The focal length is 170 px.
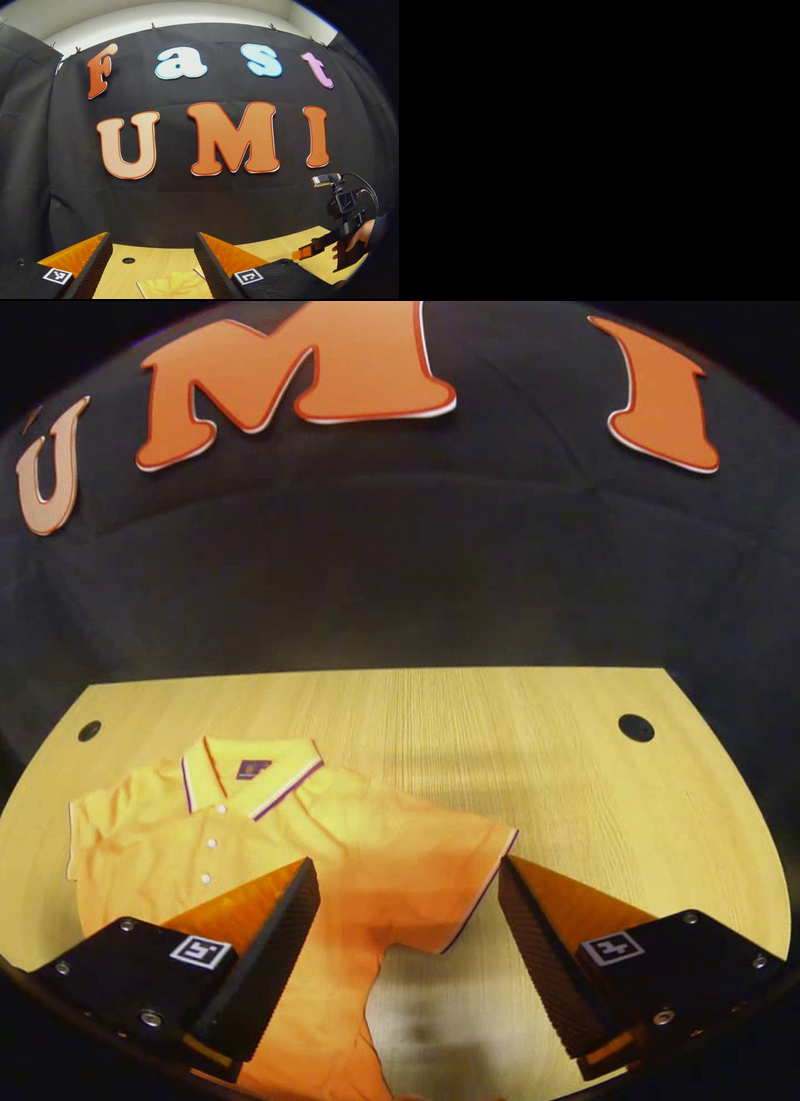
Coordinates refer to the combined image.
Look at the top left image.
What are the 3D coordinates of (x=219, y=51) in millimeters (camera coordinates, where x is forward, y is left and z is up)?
(699, -144, 557)

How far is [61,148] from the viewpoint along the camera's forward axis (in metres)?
0.60

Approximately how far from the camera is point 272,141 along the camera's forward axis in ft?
2.16

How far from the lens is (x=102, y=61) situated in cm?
68.6

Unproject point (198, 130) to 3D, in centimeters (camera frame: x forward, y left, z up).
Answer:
(65.8, 0.3, 8.6)

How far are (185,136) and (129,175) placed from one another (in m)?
0.30

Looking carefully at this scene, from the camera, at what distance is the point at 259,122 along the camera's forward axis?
2.182ft

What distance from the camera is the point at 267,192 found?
0.65m

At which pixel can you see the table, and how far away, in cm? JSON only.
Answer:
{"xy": [127, 284], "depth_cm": 30.9}

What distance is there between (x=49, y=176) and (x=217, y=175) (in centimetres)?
80.8

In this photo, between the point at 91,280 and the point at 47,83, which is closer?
the point at 91,280

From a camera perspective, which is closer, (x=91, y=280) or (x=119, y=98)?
(x=91, y=280)

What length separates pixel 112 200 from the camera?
614mm

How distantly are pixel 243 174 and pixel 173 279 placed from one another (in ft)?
1.68

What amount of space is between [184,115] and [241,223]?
0.57 meters

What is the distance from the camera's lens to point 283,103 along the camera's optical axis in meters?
0.68

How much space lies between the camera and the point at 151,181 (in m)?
0.63
